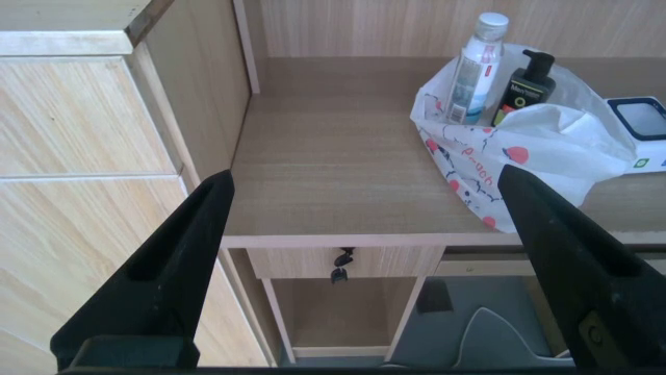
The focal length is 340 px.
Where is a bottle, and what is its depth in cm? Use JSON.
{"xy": [482, 52], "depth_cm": 43.6}
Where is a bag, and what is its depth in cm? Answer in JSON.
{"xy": [552, 139], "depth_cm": 39.7}
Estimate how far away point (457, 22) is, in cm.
65.2
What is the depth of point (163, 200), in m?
0.380
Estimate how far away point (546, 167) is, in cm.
39.4
